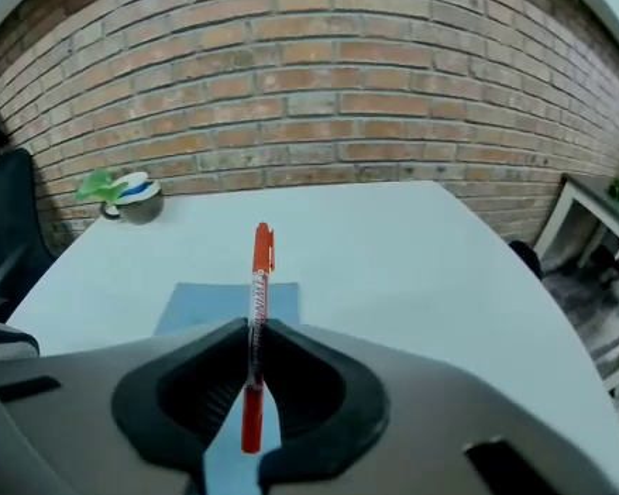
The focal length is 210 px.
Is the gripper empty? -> No, it isn't.
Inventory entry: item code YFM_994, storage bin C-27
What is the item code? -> YFM_994
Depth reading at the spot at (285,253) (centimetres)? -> 29.8 cm or so.
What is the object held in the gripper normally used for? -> Writing or marking
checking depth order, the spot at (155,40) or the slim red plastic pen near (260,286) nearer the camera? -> The slim red plastic pen near (260,286) is closest.
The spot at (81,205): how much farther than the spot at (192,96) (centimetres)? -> Something like 11.7 cm.
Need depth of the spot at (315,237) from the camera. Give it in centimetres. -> Its depth is about 32.4 cm.
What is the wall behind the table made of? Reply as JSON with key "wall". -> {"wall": "brick"}
